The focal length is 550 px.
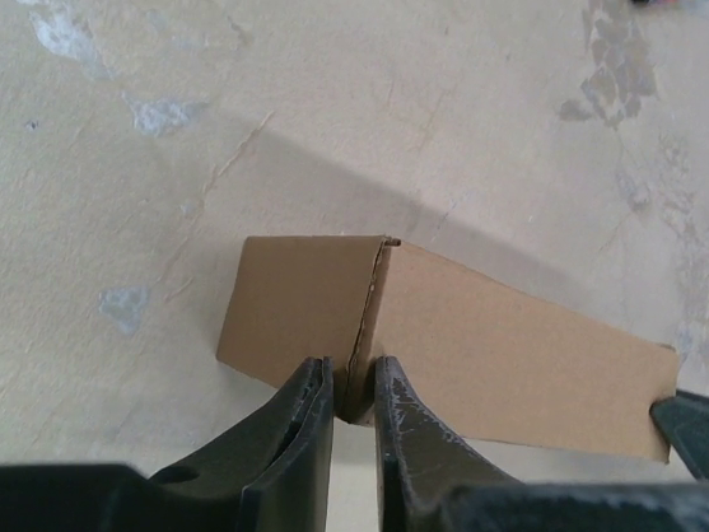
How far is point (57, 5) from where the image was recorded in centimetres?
18.2

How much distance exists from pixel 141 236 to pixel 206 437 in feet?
0.271

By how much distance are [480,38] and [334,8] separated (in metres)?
0.089

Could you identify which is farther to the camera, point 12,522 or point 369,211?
point 369,211

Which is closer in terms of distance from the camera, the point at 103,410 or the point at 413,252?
the point at 413,252

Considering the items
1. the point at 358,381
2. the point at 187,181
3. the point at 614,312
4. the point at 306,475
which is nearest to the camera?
the point at 306,475

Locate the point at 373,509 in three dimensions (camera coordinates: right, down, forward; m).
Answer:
(0.010, 0.121, 0.268)

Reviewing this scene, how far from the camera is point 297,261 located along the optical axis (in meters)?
0.184

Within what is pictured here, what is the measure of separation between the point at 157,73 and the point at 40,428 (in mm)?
129

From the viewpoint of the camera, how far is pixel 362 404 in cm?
14.3

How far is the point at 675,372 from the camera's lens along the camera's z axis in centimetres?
24.3

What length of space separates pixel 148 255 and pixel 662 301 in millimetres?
377

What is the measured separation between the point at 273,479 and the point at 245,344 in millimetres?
136

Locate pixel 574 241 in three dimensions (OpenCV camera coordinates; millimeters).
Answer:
(141, -16, 342)

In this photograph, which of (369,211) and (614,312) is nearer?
(369,211)

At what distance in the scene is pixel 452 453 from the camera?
0.265 feet

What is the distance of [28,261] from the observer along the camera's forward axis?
0.182 meters

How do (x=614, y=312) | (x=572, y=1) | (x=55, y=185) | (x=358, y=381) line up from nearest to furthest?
(x=358, y=381)
(x=55, y=185)
(x=572, y=1)
(x=614, y=312)

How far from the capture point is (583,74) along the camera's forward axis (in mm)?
336

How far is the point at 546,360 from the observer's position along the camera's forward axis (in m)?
0.187

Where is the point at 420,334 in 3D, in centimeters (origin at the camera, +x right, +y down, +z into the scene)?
(1.9, 1.9, 15.4)

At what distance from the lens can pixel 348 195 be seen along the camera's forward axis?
0.247 metres

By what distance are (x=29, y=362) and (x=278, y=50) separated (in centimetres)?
14.7
